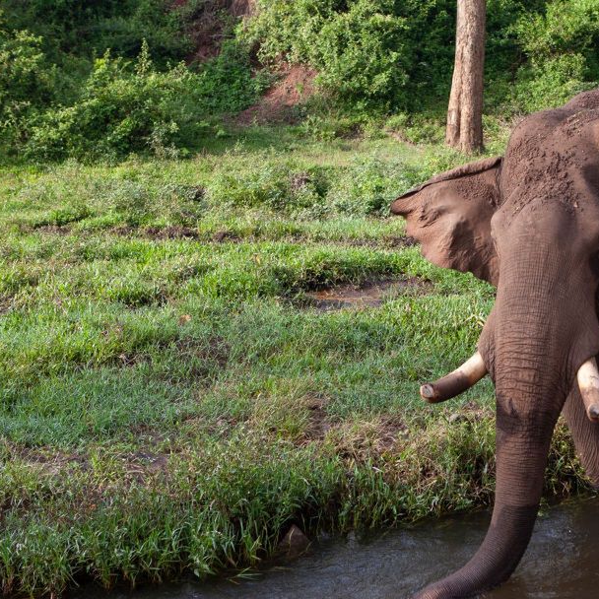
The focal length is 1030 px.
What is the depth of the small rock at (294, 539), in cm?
543.4
